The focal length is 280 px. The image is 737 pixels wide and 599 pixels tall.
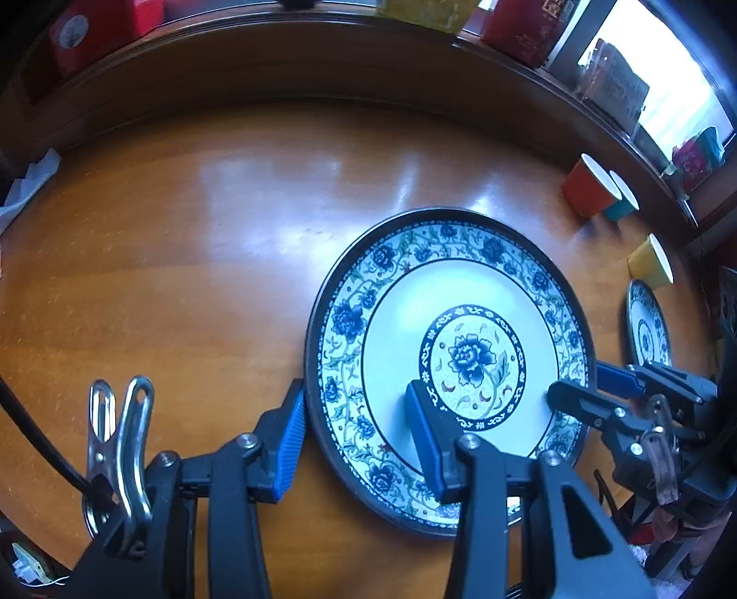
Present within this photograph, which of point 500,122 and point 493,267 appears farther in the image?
point 500,122

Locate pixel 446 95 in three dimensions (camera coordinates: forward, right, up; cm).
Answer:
(21.8, 9.0, 21.9)

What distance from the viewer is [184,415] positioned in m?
0.114

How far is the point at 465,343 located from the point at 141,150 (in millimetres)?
296

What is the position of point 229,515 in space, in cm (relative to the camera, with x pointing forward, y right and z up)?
(4.8, -3.0, -4.7)

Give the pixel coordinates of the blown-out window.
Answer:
(663,79)

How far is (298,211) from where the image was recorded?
0.163 meters

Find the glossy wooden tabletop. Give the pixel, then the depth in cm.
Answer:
(193, 277), 13.8 cm

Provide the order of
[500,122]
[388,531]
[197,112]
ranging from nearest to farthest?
[388,531] < [197,112] < [500,122]

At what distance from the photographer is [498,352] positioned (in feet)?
0.466

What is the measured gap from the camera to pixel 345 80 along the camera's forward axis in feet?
0.659

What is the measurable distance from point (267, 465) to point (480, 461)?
0.060 metres

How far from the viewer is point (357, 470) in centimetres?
10.6

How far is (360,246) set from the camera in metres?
0.137

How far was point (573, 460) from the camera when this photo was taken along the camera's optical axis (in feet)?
0.362

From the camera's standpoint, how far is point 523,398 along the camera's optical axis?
0.134m

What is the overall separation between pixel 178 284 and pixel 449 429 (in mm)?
150

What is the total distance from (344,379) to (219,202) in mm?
134
